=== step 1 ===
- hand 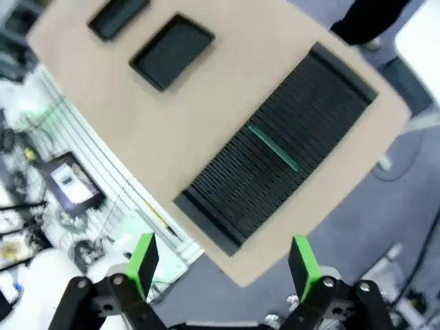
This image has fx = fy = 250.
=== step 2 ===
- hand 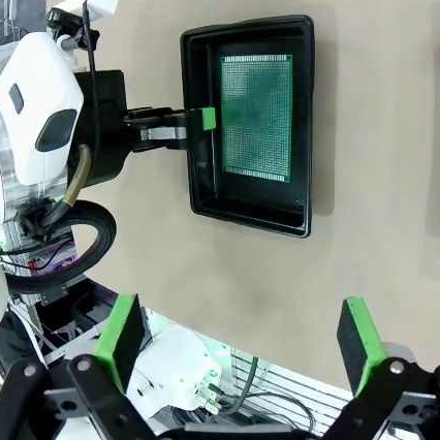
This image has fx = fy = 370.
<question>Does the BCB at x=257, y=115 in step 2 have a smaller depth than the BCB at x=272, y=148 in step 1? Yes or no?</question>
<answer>yes</answer>
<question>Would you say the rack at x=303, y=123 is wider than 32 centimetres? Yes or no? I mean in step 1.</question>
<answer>no</answer>
